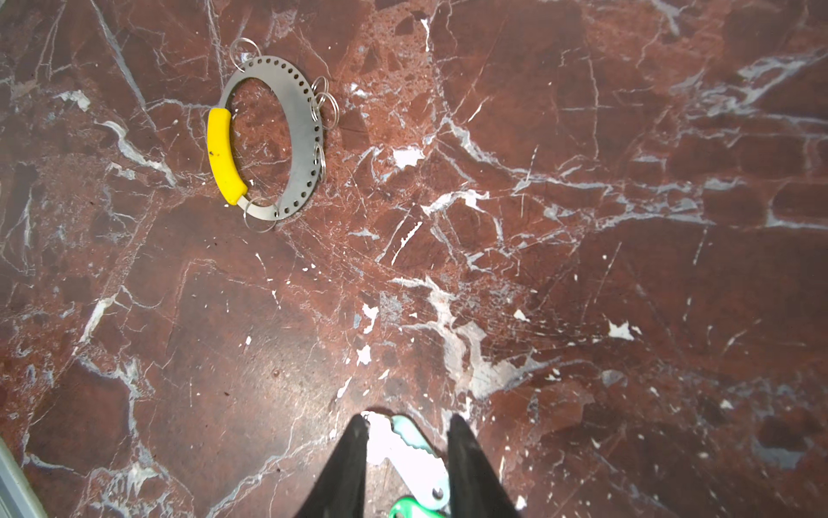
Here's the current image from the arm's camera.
Should the hand be moved left or right to match up with the yellow segment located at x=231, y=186?
Answer:
left
Along the approach axis only, how far from the fingertips to the yellow segment (mm)? Just the number.
Answer:
159
The yellow segment: does the gripper go up or down in its camera picture to point straight at it?
Answer:
up
